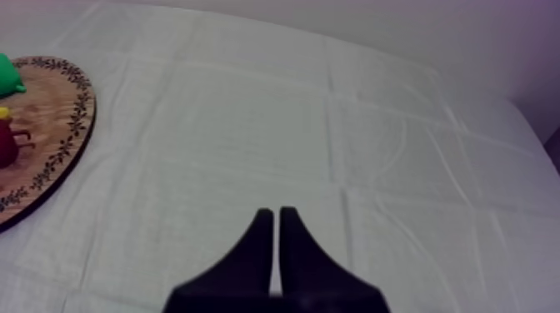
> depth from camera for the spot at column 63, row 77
14.6 inches
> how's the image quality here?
it's a bit soft and blurry, with a purplish tint towards the edges.
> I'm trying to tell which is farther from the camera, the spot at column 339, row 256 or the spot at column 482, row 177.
the spot at column 482, row 177
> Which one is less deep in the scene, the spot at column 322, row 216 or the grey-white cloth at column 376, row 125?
the spot at column 322, row 216
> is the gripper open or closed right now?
it looks nearly closed, with just a narrow gap between the two fingertips.
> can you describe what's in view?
a pale, creased cloth covers most of the surface, and it's mostly empty. at the left edge there's part of a round wooden board with a dark leafy border, holding some green, yellow and red items that are partly cut off. two dark gripper fingers point in from the bottom.
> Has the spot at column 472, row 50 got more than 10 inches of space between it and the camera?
yes
